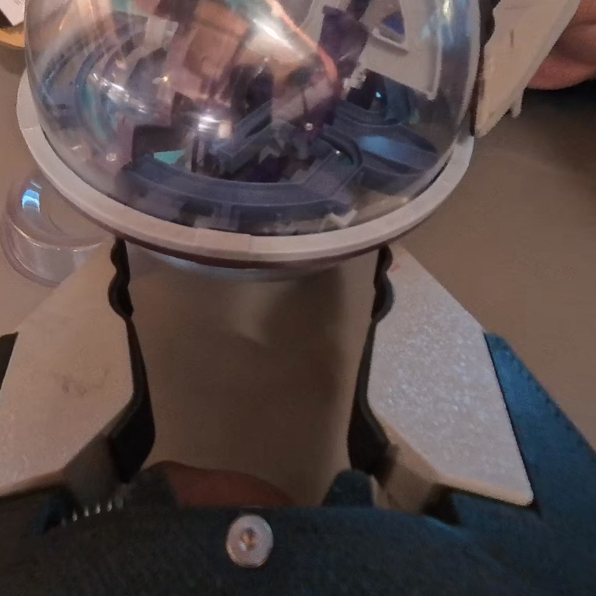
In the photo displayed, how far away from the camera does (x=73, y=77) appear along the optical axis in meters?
0.087

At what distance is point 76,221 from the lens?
0.212 m

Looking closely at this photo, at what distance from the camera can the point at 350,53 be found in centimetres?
9.1

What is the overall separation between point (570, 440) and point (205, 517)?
0.062 meters

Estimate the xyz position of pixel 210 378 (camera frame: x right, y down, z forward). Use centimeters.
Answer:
(-4.1, 3.6, 17.8)

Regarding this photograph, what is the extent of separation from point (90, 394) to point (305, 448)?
11.4 centimetres

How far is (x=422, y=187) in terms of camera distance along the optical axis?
112 millimetres

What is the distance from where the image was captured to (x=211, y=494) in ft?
0.499

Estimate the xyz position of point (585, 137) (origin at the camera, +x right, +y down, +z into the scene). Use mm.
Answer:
(186, -108, 273)

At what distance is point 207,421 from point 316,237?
0.352 feet

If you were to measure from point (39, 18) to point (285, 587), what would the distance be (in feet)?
0.427

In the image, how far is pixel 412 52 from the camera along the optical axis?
0.098 metres

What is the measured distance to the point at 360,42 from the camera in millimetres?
92

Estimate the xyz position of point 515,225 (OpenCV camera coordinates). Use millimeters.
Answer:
(120, -43, 233)

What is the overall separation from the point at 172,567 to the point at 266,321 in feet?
0.481

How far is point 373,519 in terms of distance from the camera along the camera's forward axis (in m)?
0.056

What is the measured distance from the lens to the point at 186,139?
0.088 meters
